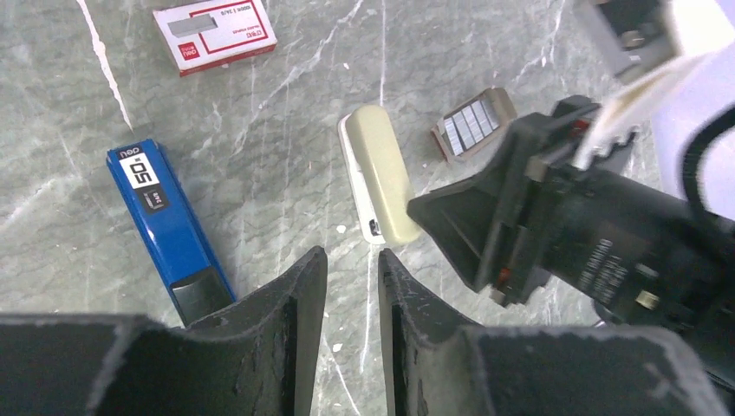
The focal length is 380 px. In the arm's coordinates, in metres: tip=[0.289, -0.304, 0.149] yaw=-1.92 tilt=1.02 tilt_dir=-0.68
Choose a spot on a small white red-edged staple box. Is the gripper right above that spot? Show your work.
Small white red-edged staple box: at (215, 30)
Spot straight below the gripper: (268, 241)
Gap right in the picture ≈ -0.044 m
Gap up in the picture ≈ 0.138 m
Picture right, in the arm's axes = (cos(yaw), sin(yaw)) = (cos(-1.92), sin(-1.92)) = (-0.342, -0.940)
Picture up, in the arm's axes = (-sin(yaw), cos(yaw)) = (0.940, -0.342)
Move = gap right × picture right + gap up × picture up = -0.044 × (-0.342, -0.940) + 0.138 × (0.940, -0.342) = (0.145, -0.006) m
New position = tip + move = (0.289, -0.304) + (0.145, -0.006) = (0.434, -0.310) m
Distance to move = √(0.145² + (-0.006)²) = 0.145 m
Lined up (within 0.02 m)? 0.145 ≥ 0.02, so no
